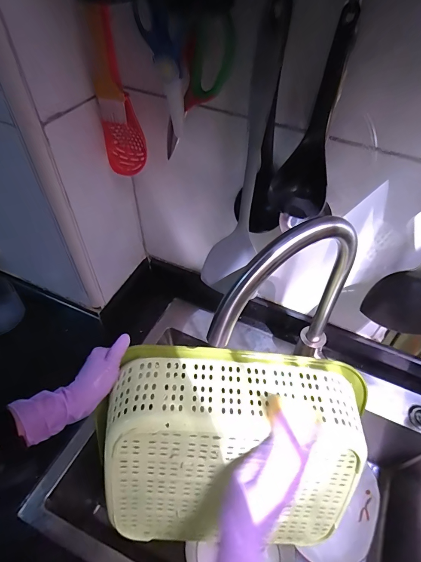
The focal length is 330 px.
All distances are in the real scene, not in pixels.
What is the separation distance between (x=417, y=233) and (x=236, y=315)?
294 mm

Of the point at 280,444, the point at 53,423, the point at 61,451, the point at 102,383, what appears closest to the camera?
the point at 280,444

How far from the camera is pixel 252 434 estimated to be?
394 millimetres

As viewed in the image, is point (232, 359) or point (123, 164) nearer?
point (232, 359)

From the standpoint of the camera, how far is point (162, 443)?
0.399 m

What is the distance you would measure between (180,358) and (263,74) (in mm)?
366

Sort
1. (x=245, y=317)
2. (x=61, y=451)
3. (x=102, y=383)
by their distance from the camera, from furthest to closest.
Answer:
(x=245, y=317) → (x=61, y=451) → (x=102, y=383)

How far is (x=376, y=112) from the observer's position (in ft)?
1.225

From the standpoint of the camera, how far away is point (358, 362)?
61.8 centimetres

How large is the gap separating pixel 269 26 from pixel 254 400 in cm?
41.5

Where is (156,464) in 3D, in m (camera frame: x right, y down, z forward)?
(-0.069, 0.240, 0.414)

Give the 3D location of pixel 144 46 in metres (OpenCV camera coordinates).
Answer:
(-0.074, -0.265, 0.398)

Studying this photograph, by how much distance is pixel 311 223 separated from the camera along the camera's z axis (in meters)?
0.316

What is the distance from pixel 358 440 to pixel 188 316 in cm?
40.2

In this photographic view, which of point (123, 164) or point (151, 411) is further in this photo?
point (123, 164)

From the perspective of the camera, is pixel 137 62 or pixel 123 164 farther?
pixel 123 164

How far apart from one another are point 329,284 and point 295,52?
0.919 ft

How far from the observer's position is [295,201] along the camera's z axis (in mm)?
427

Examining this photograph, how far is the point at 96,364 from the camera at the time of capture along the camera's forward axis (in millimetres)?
472

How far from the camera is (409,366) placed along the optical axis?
0.586 m

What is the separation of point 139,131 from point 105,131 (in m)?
0.047

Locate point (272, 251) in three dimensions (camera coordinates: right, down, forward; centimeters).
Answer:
(5.8, -2.6, 30.4)

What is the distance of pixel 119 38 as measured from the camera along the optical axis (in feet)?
1.255
